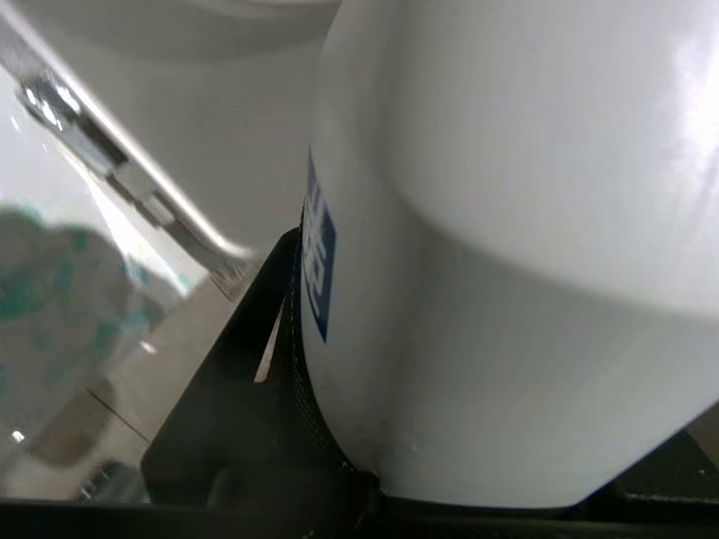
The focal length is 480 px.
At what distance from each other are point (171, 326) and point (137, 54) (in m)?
0.16

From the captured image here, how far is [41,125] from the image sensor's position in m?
0.26

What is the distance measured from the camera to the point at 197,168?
250mm

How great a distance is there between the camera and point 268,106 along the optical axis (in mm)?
212

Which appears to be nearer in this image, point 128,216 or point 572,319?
point 572,319

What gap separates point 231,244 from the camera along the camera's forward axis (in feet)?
0.93

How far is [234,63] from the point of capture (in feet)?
0.66

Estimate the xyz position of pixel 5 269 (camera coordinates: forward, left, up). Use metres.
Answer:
(0.250, 0.184, 0.000)

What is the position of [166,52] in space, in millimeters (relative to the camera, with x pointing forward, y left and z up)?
(208, 83, 94)

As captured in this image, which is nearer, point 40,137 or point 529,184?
point 529,184

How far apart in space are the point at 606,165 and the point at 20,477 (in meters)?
0.30

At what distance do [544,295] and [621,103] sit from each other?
1.9cm

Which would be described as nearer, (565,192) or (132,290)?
(565,192)

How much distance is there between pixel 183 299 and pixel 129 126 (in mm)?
114

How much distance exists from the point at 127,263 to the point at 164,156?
3.04 inches

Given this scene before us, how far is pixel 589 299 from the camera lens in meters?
0.04

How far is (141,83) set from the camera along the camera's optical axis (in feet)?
0.73

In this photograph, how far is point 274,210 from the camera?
9.96 inches

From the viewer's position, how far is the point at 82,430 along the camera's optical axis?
26.6 cm

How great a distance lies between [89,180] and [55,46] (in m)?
0.08

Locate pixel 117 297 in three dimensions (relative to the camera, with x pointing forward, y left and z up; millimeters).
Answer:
(285, 143, -16)
